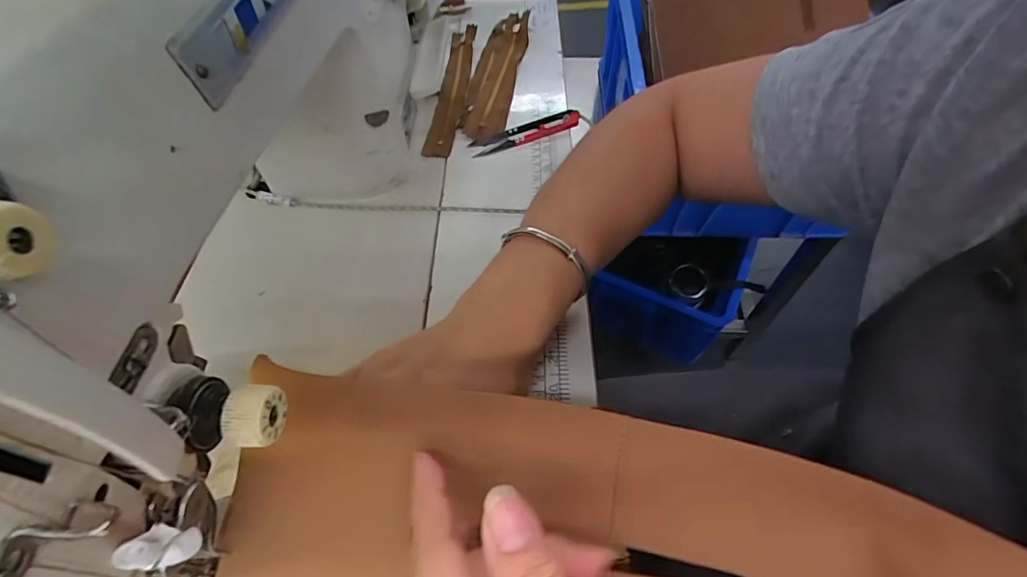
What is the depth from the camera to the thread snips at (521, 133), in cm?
43.5
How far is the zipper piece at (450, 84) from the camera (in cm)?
48.3
